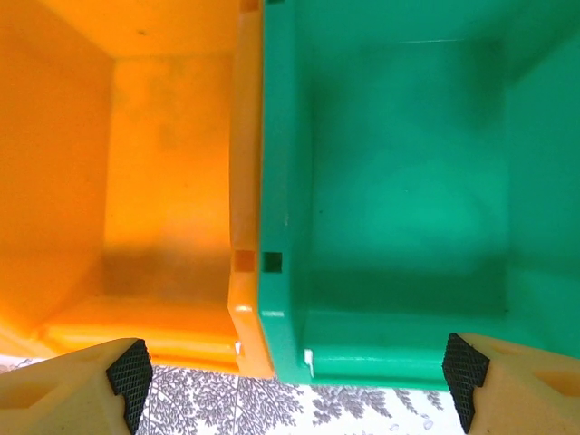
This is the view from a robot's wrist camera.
> Which is closer to the camera if you compare the orange-yellow bin near (137, 181) and the spot at (27, 40)?
The spot at (27, 40) is nearer the lens.
> how about the green bin near (408, 181), is it farther than 4 in from the camera
(Y/N)
Y.
> distance camera the spot at (62, 247)
I need it in inches. Roughly is fine.
Approximately 7 in.
> Of the spot at (111, 175) and the spot at (557, 132), which lies nearer to the camera?
The spot at (557, 132) is in front.
> what depth is the spot at (353, 35) at
I need it in inches. Roughly is fine.
Its depth is about 7 in.
> Need depth of the spot at (415, 79) from the camera. I need it in inches. Roughly is fine.
It's about 7 in away.
